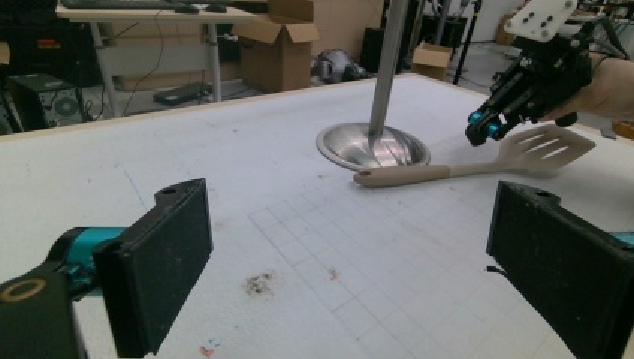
Depth estimate for pixel (21,54), please. Roughly is fine.
=> I'd say 1.7 meters.
Estimate how far from the lens pixel (260,308) is. Roughly is fine.
=> Around 0.2 meters.
I want to know how far pixel (156,102) is from pixel (386,238). Roughly is fine.
=> Approximately 2.0 meters.
depth from camera for pixel (413,109)
Roughly is fine.
=> That's 0.6 meters.
Work out how much farther pixel (234,75) lies from the camera than pixel (272,26) does. Roughly is fine.
=> It's 0.5 meters deeper.
Tell me how far into the scene pixel (386,238) sits, measured from the camera. Roughly is fine.
=> About 0.3 meters.
Give the 3D distance separating pixel (234,75) and pixel (21,54). Roughly is fine.
=> About 1.2 meters, straight-line.
